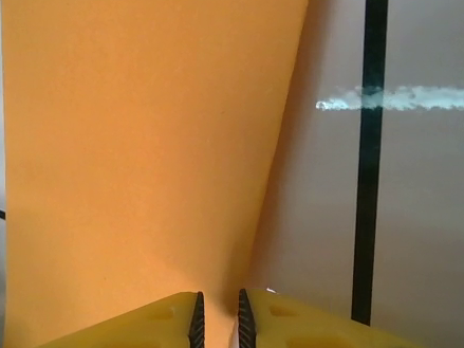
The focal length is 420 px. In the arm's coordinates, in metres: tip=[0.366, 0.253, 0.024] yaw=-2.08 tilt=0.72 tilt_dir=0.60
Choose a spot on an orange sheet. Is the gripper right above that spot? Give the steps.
Orange sheet: pixel (153, 20)
Going straight down, the gripper lands at: (228, 308)
Error right in the picture: about -0.014 m
Error up in the picture: about 0.064 m
Picture right, in the arm's axes = (cos(yaw), sin(yaw)) = (cos(-2.08), sin(-2.08)) = (-0.487, -0.873)
Picture up, in the arm's axes = (-sin(yaw), cos(yaw)) = (0.873, -0.487)
Move = error right * picture right + error up * picture up = -0.014 * (-0.487, -0.873) + 0.064 * (0.873, -0.487) = (0.063, -0.019) m
Target = tip + move = (0.366, 0.253) + (0.063, -0.019) = (0.429, 0.234) m
Length of the move = sqrt(0.063^2 + (-0.019)^2) = 0.066 m
Lined up (within 0.02 m)? 0.066 >= 0.02, so no
